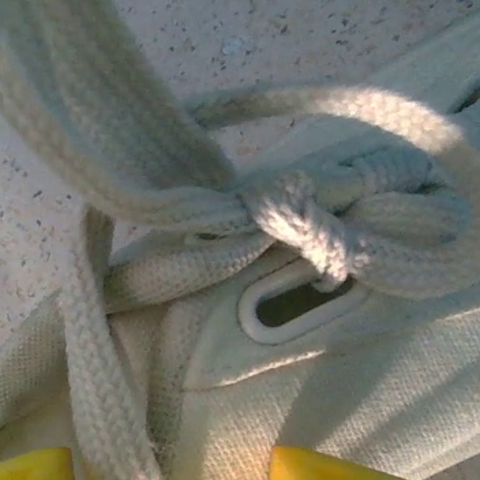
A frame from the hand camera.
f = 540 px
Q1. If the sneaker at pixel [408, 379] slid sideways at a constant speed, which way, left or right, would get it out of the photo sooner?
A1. Right

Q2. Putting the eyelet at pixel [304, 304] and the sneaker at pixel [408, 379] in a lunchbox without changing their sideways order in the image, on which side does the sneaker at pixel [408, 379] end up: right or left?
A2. Right

